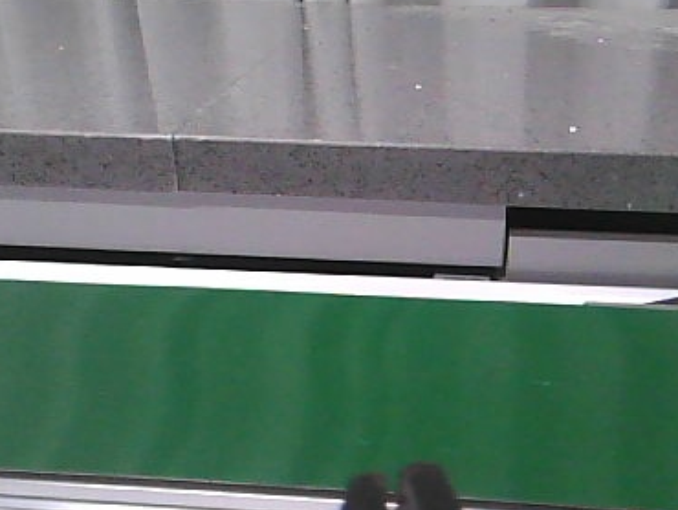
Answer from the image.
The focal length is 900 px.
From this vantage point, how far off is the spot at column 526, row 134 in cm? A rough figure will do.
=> 61
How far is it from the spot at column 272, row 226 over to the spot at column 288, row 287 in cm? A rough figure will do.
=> 5
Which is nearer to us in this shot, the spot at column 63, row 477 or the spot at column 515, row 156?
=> spot at column 63, row 477
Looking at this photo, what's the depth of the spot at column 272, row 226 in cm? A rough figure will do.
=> 64
